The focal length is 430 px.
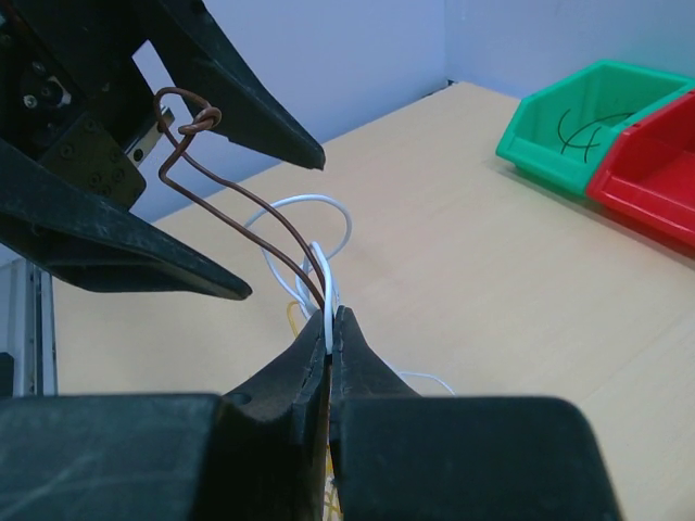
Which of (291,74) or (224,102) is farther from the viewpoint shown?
(291,74)

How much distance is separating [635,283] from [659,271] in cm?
2.7

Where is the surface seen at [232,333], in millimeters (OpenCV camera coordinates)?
(-115, 69, 421)

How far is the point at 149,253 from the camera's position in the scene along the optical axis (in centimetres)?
15.8

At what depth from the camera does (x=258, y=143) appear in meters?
0.215

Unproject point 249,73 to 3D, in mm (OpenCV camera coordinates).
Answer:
(-45, -85, 191)

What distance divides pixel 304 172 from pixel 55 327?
1.194 feet

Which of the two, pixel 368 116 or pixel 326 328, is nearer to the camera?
pixel 326 328

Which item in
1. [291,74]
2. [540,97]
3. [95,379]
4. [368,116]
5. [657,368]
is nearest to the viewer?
[657,368]

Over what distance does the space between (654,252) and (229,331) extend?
16.21 inches

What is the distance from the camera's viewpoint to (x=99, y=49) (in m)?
0.171

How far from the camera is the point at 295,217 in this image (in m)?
0.544

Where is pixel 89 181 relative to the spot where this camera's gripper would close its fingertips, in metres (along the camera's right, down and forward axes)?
(-0.108, -0.055, 0.036)

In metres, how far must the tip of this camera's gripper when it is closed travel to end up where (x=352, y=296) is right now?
0.279

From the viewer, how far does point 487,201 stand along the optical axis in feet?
1.632

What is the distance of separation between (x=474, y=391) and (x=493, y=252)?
0.159 metres

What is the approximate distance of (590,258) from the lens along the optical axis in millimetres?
406

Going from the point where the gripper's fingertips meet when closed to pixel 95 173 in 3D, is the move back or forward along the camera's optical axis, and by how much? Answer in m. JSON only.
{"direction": "forward", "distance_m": 0.038}

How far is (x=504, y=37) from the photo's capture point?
2.106 feet

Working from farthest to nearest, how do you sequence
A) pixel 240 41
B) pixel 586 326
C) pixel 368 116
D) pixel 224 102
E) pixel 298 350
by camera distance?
pixel 368 116 → pixel 240 41 → pixel 586 326 → pixel 224 102 → pixel 298 350

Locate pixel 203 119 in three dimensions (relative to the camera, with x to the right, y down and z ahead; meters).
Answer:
(-0.073, -0.072, 0.214)

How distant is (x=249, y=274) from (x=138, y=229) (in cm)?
32.8

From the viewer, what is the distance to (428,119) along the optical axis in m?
0.670

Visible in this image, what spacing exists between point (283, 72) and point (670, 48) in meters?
0.481

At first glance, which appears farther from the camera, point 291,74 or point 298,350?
point 291,74

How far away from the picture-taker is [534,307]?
0.378m

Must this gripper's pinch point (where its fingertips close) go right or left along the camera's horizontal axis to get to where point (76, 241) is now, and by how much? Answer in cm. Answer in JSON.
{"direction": "left", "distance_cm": 10.4}
